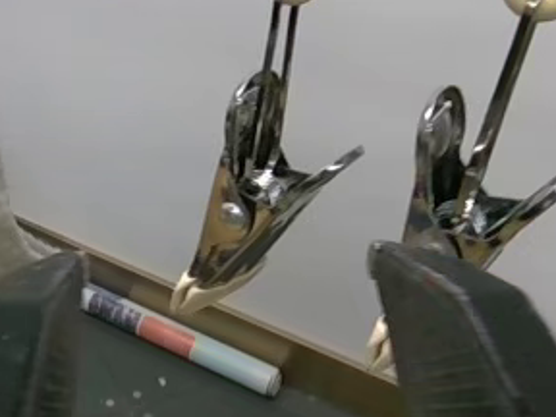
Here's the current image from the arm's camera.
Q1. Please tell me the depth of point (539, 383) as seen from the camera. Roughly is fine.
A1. Point (539, 383) sits about 7 cm away.

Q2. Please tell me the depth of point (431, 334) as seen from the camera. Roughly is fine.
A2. Point (431, 334) sits about 9 cm away.

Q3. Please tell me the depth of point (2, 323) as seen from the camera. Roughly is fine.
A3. Point (2, 323) sits about 8 cm away.

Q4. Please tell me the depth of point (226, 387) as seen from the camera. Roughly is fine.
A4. Point (226, 387) sits about 114 cm away.

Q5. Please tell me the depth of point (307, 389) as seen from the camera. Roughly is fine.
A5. Point (307, 389) sits about 115 cm away.

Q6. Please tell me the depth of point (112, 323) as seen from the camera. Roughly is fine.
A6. Point (112, 323) sits about 119 cm away.

